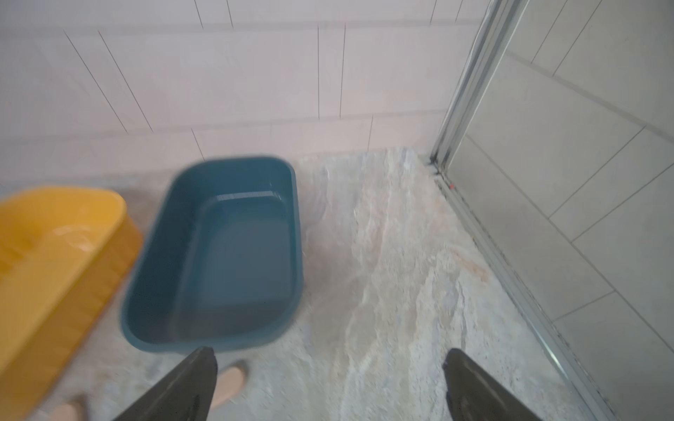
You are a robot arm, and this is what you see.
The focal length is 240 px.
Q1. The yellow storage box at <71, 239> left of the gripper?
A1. yes

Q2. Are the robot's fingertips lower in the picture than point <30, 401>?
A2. No.

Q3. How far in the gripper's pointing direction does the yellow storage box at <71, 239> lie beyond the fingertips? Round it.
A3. 0.22 m more.

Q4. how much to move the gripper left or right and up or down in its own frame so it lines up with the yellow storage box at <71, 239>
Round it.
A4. Shift 0.36 m to the left and 0.08 m down.

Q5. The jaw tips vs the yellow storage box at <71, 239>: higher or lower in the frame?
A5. In the frame, the jaw tips appear lower than the yellow storage box at <71, 239>.

